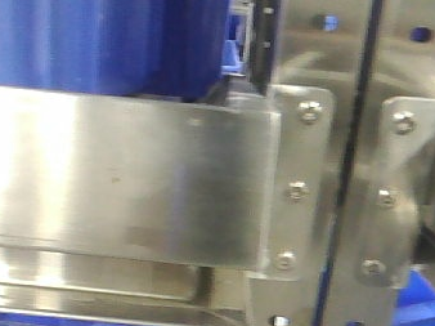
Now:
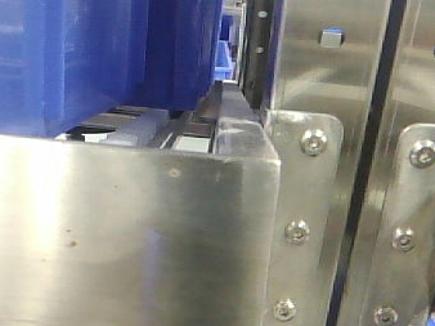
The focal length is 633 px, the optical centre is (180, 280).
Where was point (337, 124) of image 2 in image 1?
[330, 96]
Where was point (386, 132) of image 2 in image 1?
[371, 108]
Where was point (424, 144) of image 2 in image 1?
[403, 115]
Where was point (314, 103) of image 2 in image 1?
[309, 80]
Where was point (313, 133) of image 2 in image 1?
[309, 104]
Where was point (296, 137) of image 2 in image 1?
[294, 108]
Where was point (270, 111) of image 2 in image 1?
[272, 85]
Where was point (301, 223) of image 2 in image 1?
[299, 183]
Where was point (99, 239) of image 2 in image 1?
[136, 176]
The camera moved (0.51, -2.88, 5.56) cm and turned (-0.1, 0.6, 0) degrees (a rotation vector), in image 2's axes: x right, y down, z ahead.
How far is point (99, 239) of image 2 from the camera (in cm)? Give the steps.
Same point in image 1: (136, 176)
Lens distortion: small
With the camera's turn undone = (136, 176) rotated by (0.1, -0.6, 0) degrees = (129, 175)
Shift in y = 175 - 239 = -64 px
Pixels from centre = 175 - 280 = -105 px
Depth = (focal length * move down - pixels from centre * move ahead) / shift = (633 * (-2.88) - (-105) * 5.56) / (-64) = (-1823.04 - (-583.8)) / (-64) = -1239.24 / (-64) = 19.4 cm
